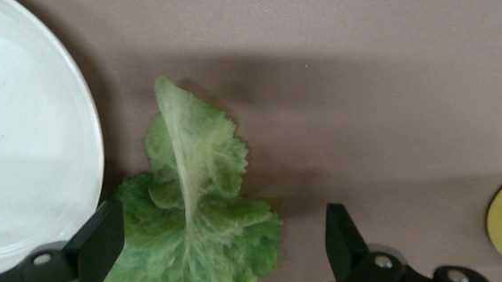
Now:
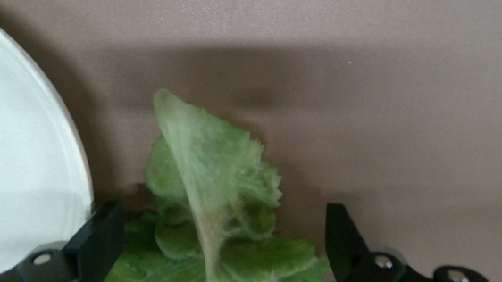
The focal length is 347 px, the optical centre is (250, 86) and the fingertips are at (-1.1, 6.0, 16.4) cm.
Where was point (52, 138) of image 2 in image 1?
[73, 111]
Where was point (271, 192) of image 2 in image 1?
[239, 161]
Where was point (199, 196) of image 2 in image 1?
[184, 158]
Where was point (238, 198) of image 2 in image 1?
[214, 163]
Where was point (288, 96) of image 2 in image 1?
[257, 89]
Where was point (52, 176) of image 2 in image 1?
[71, 140]
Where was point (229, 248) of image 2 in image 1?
[204, 202]
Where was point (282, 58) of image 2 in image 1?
[254, 59]
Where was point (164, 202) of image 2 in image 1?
[157, 164]
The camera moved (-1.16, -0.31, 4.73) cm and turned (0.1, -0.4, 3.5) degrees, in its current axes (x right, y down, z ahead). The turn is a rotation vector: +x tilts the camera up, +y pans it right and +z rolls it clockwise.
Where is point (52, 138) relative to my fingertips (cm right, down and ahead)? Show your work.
Match in image 1: (73, 111)
Lens distortion: small
With the camera's turn undone = (73, 111) rotated by (-0.1, 0.4, -3.5) degrees = (78, 122)
Parallax in x = 78 − 52 = 26 px
Pixels from centre = 78 − 250 = -172 px
Depth = (focal length × move right − pixels from centre × move ahead) ÷ parallax = (347 × (-1.16) − (-172) × 4.73) ÷ 26 = (-402.52 − (-813.56)) ÷ 26 = 411.04 ÷ 26 = 15.8 cm
Right of the camera = (x − centre x) × depth ÷ focal length = (52 − 250) × 15.8 ÷ 347 = -9.0 cm
Down from the camera = (y − centre y) × depth ÷ focal length = (138 − 86) × 15.8 ÷ 347 = 2.4 cm
From the fingertips = (right, down, depth) − fingertips = (-9.0, 2.4, 15.8) − (-1.1, 6.0, 16.4) = (-7.9, -3.6, -0.6) cm
If I closed now, would that point be between the fingertips? no
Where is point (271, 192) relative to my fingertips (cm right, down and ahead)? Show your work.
Match in image 1: (239, 161)
Lens distortion: small
With the camera's turn undone = (239, 161) rotated by (-0.1, 0.4, -3.5) degrees = (246, 162)
Parallax in y = 162 − 192 = -30 px
Pixels from centre = 162 − 86 = 76 px
Depth = (focal length × move down − pixels from centre × move ahead) ÷ parallax = (347 × (-0.31) − 76 × 4.73) ÷ (-30) = (-107.57 − 359.48) ÷ (-30) = -467.05 ÷ (-30) = 15.6 cm
Right of the camera = (x − centre x) × depth ÷ focal length = (271 − 250) × 15.6 ÷ 347 = 0.9 cm
Down from the camera = (y − centre y) × depth ÷ focal length = (192 − 86) × 15.6 ÷ 347 = 4.8 cm
From the fingertips = (right, down, depth) − fingertips = (0.9, 4.8, 15.6) − (-1.1, 6.0, 16.4) = (2.0, -1.2, -0.8) cm
If I closed now, would that point be between the fingertips? maybe
